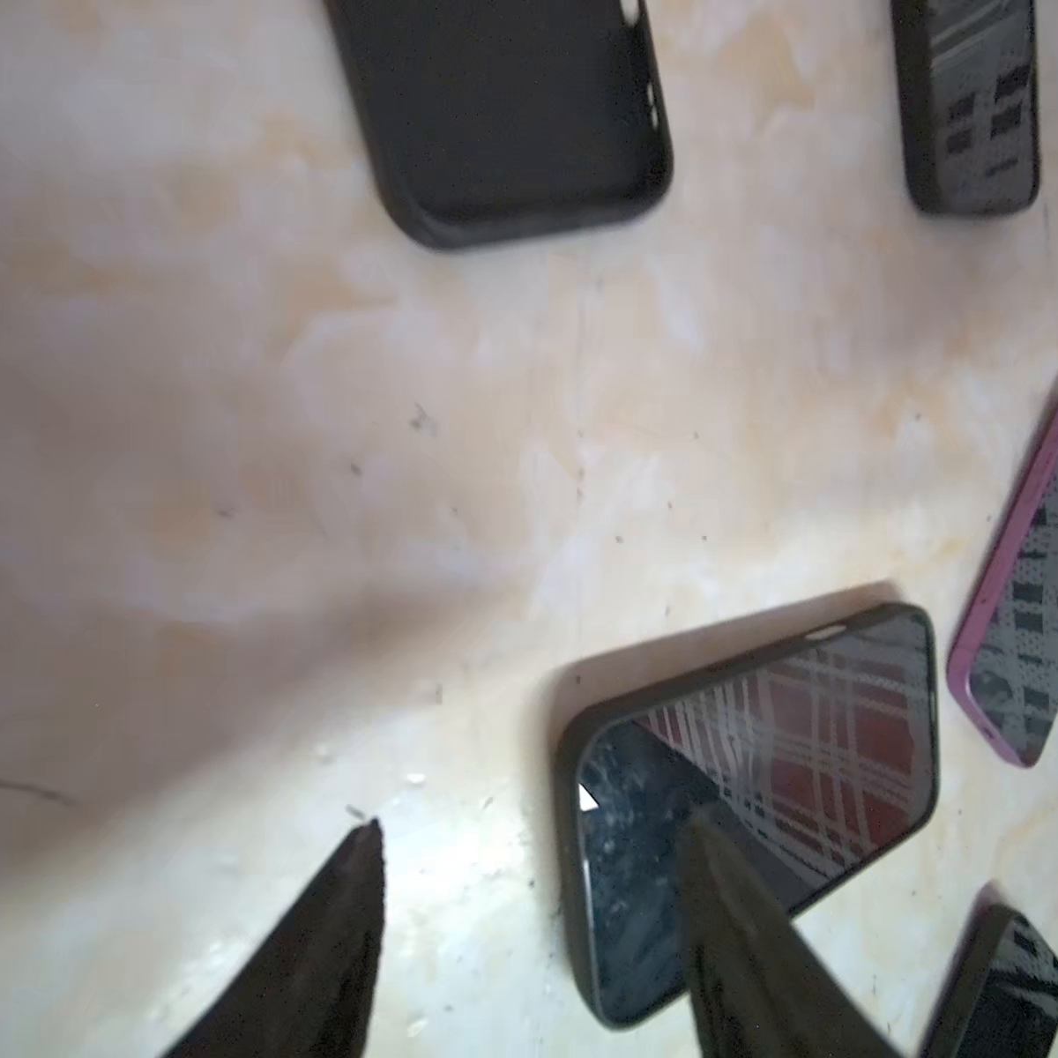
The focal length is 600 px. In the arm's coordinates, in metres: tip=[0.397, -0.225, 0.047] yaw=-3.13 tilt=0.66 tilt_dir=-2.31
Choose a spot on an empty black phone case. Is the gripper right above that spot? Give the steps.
Empty black phone case: pixel (500, 121)
Going straight down, the gripper lands at: (434, 769)
Error right in the image ≈ 0.014 m
Error up in the image ≈ 0.135 m
Image right, in the arm's axes = (cos(yaw), sin(yaw)) = (cos(-3.13), sin(-3.13)) = (-1.000, -0.012)
Image up, in the arm's axes = (-sin(yaw), cos(yaw)) = (0.012, -1.000)
Move = error right × image right + error up × image up = 0.014 × (-1.000, -0.012) + 0.135 × (0.012, -1.000) = (-0.012, -0.135) m
Goal = tip + move = (0.397, -0.225) + (-0.012, -0.135) = (0.385, -0.360) m
Distance to move = √((-0.012)² + (-0.135)²) = 0.136 m
Lined up (within 0.02 m)? 0.136 ≥ 0.02, so no
